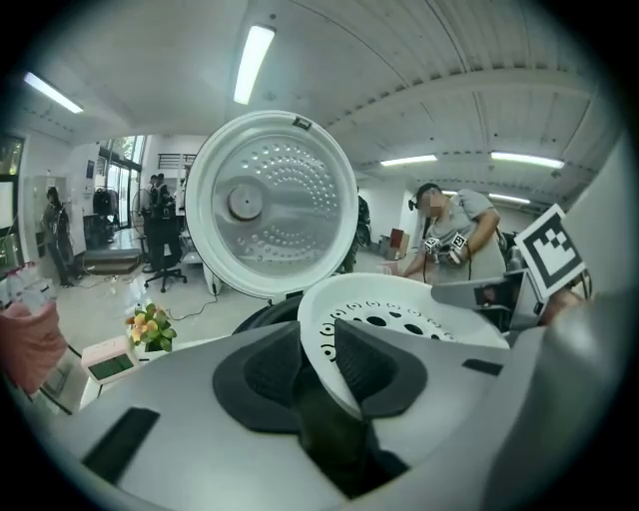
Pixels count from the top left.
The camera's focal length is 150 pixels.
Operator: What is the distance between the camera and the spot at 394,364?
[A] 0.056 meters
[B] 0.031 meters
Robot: [A]
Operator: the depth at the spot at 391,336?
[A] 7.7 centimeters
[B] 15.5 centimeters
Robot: [A]
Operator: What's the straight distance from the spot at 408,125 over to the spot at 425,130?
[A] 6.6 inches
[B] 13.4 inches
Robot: [B]
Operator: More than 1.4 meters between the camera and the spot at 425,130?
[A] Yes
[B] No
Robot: [A]
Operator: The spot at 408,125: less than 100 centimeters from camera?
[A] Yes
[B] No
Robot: [B]
